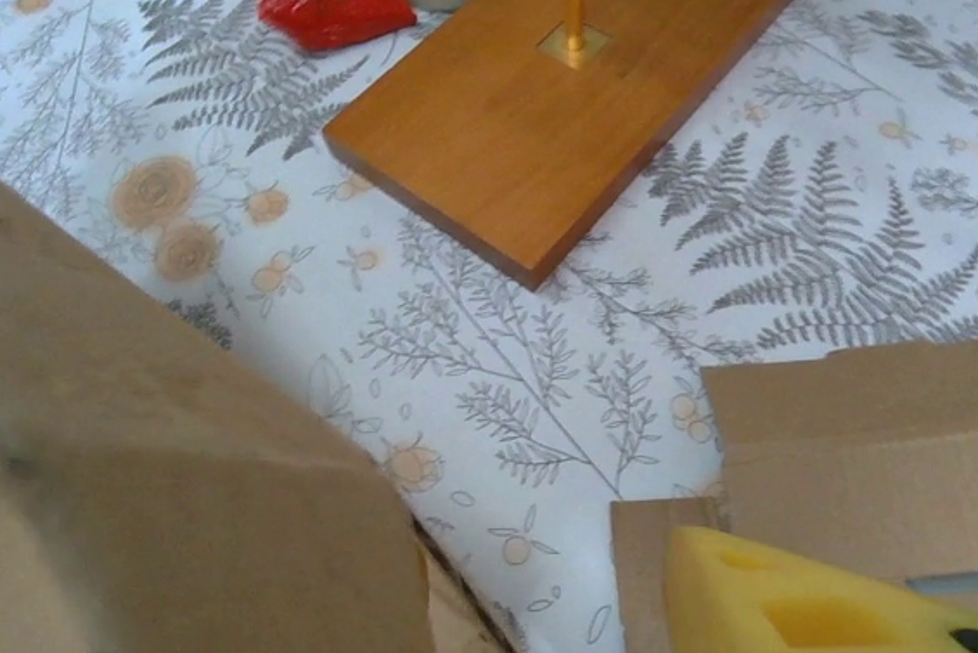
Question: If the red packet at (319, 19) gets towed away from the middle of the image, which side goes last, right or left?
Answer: right

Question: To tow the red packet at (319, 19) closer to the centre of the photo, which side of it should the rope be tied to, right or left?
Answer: right

